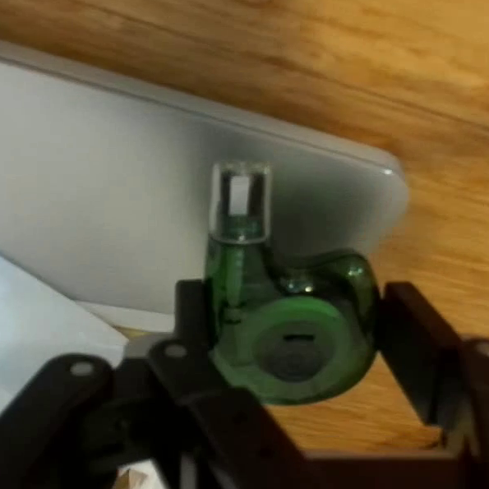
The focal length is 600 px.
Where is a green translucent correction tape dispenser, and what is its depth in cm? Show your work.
Position in the image: (292, 305)
Endpoints: (205, 279), (377, 291)
Size in pixels = sqrt((377 - 205)^2 + (291 - 279)^2) = 172 px
Real size ≈ 4.5 cm
Distance = focal length * real size / size in pixels = 600 * 4.5 / 172 = 15.7 cm
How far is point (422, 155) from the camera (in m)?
0.17
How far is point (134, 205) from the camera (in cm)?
17.7
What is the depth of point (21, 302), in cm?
19.7
